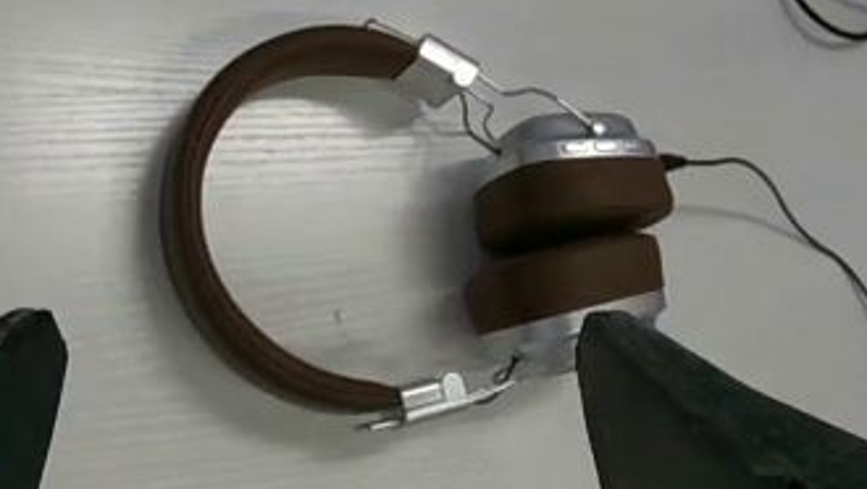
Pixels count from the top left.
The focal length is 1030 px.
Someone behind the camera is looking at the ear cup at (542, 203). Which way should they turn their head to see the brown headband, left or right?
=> left
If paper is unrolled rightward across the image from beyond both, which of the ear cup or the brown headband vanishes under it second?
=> the ear cup
